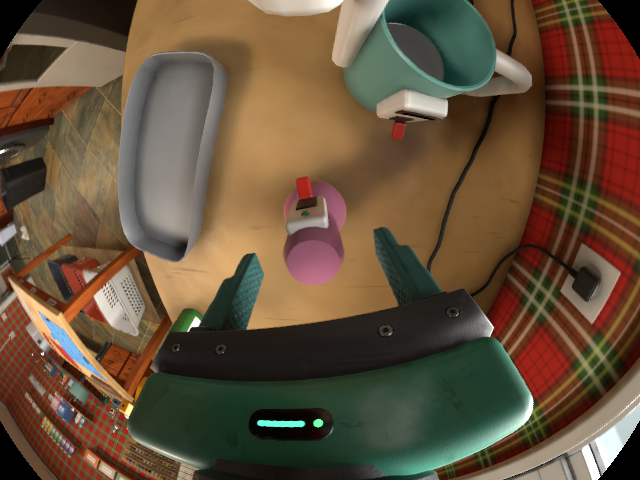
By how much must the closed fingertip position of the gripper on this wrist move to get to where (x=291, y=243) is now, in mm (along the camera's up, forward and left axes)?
(7, -14, 15)

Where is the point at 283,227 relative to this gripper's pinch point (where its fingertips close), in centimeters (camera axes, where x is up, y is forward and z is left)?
(2.5, 11.7, 4.2)

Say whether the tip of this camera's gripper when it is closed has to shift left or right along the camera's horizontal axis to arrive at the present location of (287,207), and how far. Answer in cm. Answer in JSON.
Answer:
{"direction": "left", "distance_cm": 2.9}

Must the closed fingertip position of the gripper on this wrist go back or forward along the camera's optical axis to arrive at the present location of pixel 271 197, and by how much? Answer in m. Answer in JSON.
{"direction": "forward", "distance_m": 0.100}

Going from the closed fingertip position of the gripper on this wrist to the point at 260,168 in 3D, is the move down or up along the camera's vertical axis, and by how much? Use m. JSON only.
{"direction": "up", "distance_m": 0.090}

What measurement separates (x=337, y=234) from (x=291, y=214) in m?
0.04

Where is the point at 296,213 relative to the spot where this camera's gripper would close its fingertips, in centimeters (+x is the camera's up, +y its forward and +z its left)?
(2.8, 0.1, 1.4)

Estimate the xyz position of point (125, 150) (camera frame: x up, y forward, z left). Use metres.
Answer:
(0.115, 0.190, 0.251)

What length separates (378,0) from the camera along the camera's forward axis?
54 millimetres

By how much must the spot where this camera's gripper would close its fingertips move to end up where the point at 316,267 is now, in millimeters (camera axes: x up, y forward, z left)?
(-8, -11, -1)

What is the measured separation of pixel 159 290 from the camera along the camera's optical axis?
12.52 inches

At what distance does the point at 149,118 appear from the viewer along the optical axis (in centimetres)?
19.5

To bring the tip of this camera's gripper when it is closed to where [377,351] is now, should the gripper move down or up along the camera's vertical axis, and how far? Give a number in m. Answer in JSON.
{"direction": "down", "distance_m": 0.019}

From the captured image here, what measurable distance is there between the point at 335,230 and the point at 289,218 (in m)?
0.03

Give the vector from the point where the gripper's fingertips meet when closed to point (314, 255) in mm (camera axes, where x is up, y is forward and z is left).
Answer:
(0, -15, 1)

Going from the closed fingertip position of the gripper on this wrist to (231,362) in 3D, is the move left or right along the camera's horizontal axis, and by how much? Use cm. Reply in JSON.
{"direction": "left", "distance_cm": 2.3}

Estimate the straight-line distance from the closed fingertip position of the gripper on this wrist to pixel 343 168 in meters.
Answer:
0.13

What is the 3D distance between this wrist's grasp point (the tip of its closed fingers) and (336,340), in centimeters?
9.8

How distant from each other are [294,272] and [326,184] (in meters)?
0.11

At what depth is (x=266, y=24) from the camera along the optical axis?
0.521 feet
